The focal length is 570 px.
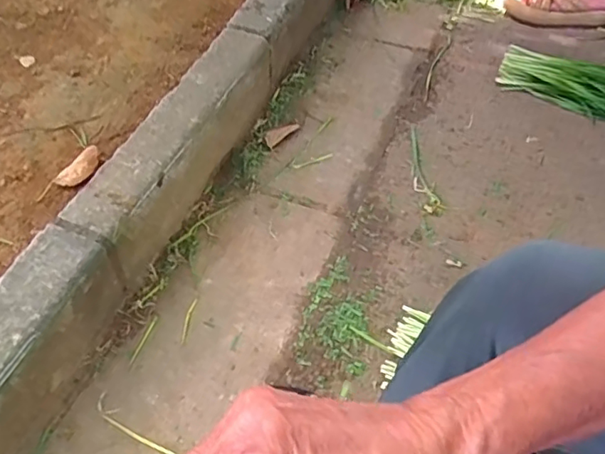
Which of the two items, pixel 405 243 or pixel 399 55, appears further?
pixel 399 55

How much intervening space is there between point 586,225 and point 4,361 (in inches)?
33.46

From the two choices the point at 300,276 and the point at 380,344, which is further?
the point at 300,276

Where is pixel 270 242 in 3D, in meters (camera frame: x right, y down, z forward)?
(-0.051, 0.024, 0.890)

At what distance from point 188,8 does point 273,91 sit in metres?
0.335

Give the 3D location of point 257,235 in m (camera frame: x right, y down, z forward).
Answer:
(-0.071, 0.014, 0.896)

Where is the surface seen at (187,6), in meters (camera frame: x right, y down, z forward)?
(-0.256, -0.491, 1.262)

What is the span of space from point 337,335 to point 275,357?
0.296 ft

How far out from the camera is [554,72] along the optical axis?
1.070 meters

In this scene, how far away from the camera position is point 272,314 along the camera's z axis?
0.810 metres

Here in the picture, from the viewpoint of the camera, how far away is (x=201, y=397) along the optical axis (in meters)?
0.737

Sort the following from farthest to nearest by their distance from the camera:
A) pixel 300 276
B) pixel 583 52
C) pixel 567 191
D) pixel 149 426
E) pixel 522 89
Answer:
pixel 583 52 → pixel 522 89 → pixel 567 191 → pixel 300 276 → pixel 149 426

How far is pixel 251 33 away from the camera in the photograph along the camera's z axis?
1010 millimetres

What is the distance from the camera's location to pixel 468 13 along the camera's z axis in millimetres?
1279

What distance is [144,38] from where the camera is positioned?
3.895ft

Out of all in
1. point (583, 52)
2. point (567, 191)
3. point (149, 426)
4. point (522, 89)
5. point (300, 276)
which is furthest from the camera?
point (583, 52)

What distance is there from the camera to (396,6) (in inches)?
51.39

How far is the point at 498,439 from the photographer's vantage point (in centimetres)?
19.8

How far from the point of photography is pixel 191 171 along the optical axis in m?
0.886

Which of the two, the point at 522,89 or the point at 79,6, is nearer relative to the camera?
the point at 522,89

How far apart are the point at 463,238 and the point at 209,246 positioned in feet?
1.309

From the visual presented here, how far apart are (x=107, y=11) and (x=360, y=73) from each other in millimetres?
582

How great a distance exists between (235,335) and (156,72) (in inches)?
23.19
